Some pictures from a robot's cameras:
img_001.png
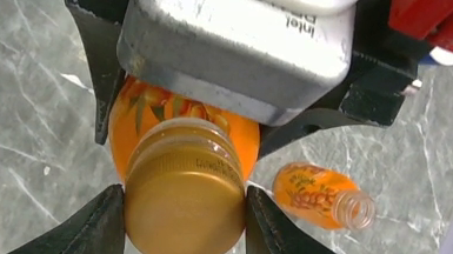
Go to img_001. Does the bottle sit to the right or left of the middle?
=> right
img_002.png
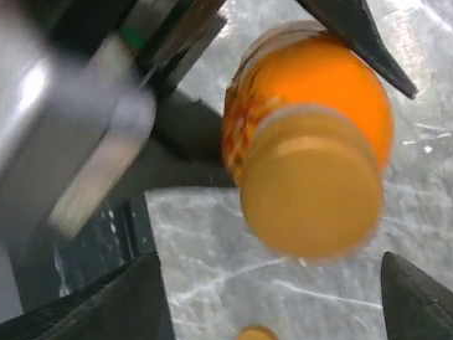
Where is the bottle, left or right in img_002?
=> right
